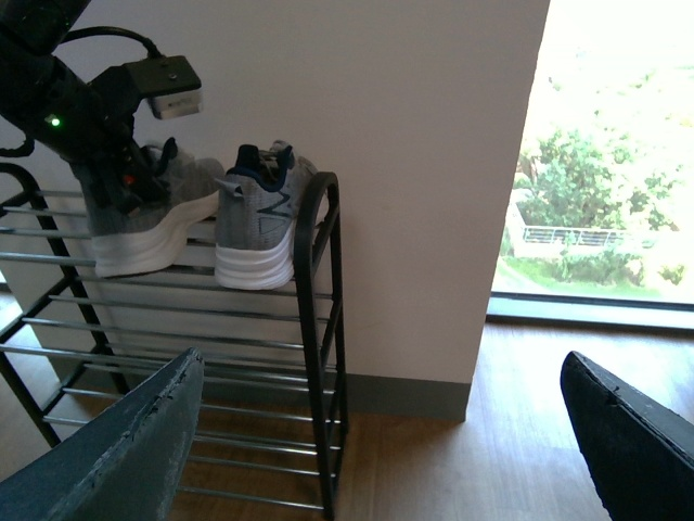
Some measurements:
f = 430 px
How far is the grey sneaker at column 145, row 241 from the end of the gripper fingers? 38 cm.
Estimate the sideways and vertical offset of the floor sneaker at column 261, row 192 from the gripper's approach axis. Left: 8 cm, down: 7 cm.
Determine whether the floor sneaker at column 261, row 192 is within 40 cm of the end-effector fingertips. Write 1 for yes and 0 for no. 1
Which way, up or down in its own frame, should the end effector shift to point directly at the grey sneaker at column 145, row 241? Down.
